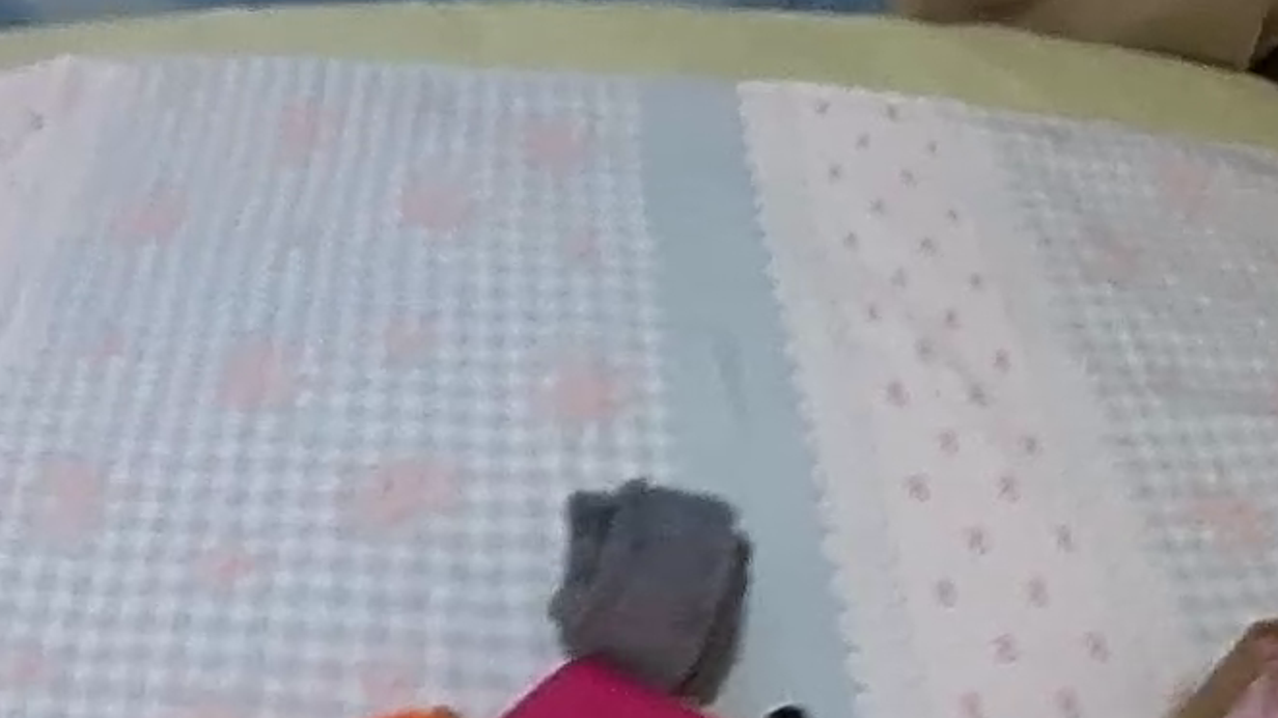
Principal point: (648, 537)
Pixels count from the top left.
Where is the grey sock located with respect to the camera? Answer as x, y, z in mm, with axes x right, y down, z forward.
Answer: (-1, 46, 445)
